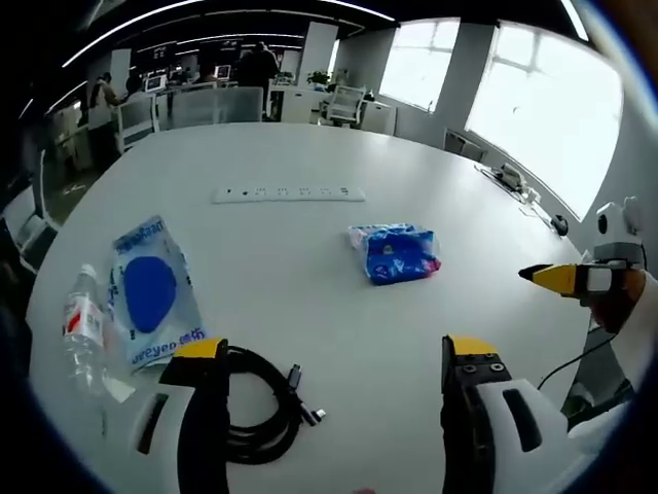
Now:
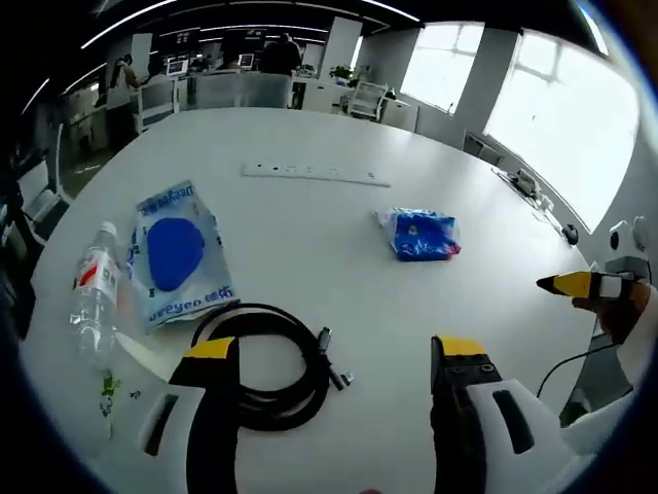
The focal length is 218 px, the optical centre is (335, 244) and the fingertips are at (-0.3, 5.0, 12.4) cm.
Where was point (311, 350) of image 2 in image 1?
[281, 389]
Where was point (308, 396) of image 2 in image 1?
[283, 431]
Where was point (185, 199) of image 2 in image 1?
[156, 235]
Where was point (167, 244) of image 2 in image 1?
[142, 284]
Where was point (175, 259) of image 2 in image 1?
[150, 300]
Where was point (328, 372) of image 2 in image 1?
[300, 409]
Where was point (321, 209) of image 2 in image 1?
[291, 235]
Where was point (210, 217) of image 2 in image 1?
[179, 255]
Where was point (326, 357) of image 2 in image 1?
[296, 395]
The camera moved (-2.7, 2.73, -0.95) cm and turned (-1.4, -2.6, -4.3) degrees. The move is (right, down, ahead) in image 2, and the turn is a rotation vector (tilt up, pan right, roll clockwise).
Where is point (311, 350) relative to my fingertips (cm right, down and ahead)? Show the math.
Match in image 1: (281, 389)
Lens distortion: too large to triangulate
Depth ≈ 16.5 cm
Right of the camera ≈ -2.0 cm
Down from the camera ≈ 8.8 cm
From the fingertips = (right, down, depth) - fingertips = (-2.0, 8.8, 16.5) - (-0.3, 5.0, 12.4) = (-1.7, 3.8, 4.1) cm
Between the fingers? no
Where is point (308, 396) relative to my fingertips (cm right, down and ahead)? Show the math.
Match in image 1: (283, 431)
Lens distortion: too large to triangulate
Depth ≈ 14.0 cm
Right of the camera ≈ -2.1 cm
Down from the camera ≈ 12.0 cm
From the fingertips = (right, down, depth) - fingertips = (-2.1, 12.0, 14.0) - (-0.3, 5.0, 12.4) = (-1.8, 7.0, 1.6) cm
Between the fingers? no
